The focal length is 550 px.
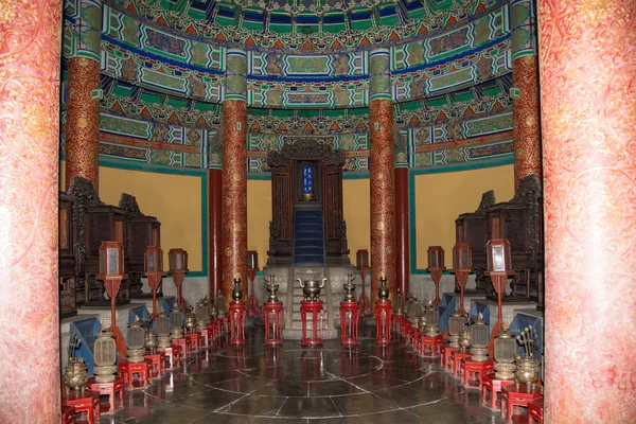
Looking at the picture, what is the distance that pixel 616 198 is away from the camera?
303 cm

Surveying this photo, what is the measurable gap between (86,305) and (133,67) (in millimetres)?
5601

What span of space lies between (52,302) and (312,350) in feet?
17.4

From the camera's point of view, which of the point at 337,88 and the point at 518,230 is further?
the point at 337,88

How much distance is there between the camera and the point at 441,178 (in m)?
13.9

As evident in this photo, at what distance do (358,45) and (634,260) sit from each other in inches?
430

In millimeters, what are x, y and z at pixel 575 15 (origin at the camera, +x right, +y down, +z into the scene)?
(1464, -1120, 3158)

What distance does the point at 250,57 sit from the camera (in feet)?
42.1

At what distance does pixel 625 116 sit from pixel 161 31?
34.9ft

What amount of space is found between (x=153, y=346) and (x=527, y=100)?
702 cm

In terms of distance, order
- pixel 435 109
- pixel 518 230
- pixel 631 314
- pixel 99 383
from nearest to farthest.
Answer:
pixel 631 314 < pixel 99 383 < pixel 518 230 < pixel 435 109

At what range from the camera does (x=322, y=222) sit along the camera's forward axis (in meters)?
14.2

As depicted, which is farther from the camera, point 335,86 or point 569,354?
point 335,86

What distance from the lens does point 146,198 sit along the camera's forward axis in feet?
43.3

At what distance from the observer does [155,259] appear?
8117mm

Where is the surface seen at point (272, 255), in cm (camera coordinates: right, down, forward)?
(-111, 108, 1363)

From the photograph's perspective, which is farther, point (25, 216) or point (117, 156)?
point (117, 156)

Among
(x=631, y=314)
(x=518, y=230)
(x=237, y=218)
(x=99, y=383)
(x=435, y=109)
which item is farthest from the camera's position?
(x=435, y=109)

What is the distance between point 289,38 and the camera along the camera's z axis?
1312 centimetres

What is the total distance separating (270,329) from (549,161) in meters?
7.72

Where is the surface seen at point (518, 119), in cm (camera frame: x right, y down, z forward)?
(342, -158, 944)

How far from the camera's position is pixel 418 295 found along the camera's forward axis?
13922 millimetres

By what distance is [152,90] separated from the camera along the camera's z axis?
1207 cm
